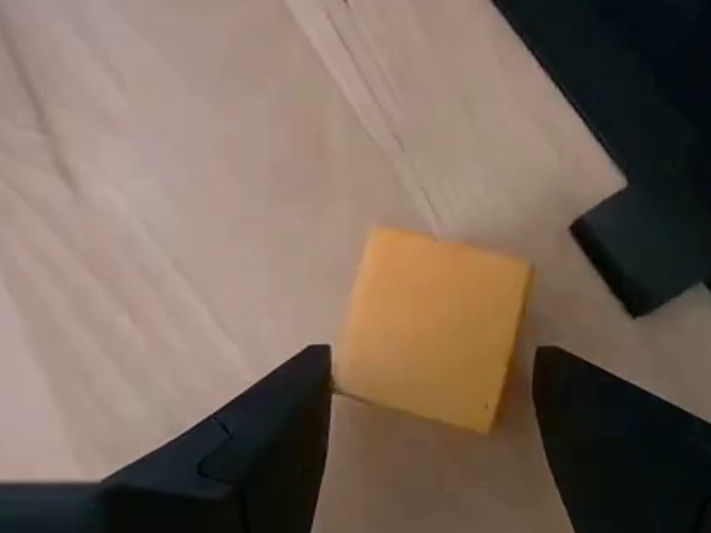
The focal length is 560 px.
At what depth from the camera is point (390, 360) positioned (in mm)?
97

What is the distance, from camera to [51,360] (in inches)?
5.21

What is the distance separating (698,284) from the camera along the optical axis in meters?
0.121

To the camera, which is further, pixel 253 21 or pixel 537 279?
pixel 253 21

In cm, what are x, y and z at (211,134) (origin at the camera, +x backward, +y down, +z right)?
(-14.3, -3.3, -3.6)

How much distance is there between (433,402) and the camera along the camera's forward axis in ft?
0.310

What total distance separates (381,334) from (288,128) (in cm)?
6.6

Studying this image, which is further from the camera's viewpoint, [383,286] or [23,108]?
[23,108]

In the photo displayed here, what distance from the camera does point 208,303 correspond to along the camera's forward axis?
0.132m

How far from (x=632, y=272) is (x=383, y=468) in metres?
0.069

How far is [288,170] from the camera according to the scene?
0.138 metres

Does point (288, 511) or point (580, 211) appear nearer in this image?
point (288, 511)

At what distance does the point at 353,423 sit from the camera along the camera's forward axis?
0.122 meters

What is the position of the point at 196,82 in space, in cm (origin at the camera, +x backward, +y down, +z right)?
(-14.7, -4.7, -4.1)

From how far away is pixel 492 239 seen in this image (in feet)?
0.423

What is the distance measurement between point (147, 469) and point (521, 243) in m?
0.094

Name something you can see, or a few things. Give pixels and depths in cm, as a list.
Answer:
- orange cube (438, 327): 9.7 cm
